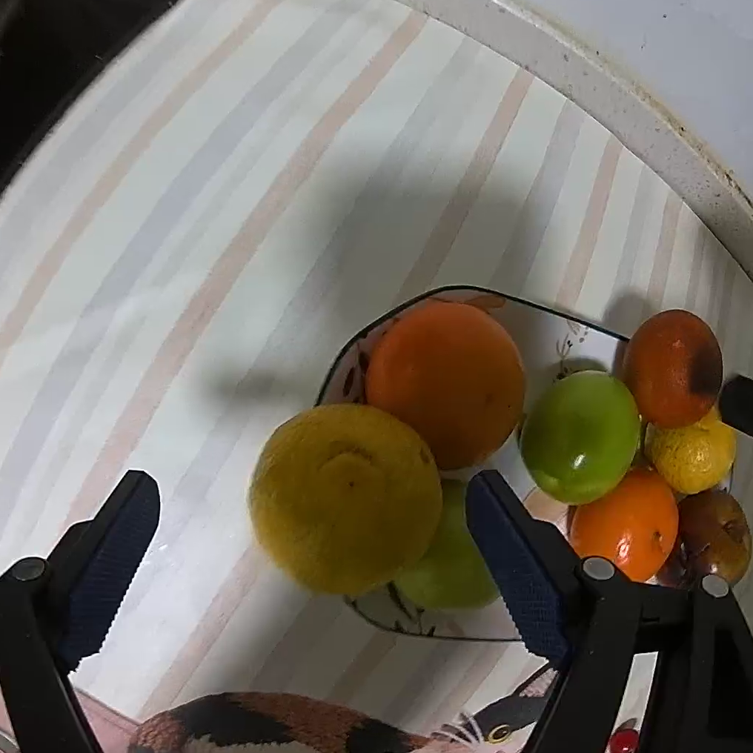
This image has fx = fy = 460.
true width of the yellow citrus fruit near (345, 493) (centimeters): 5.8
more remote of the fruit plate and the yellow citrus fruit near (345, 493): fruit plate
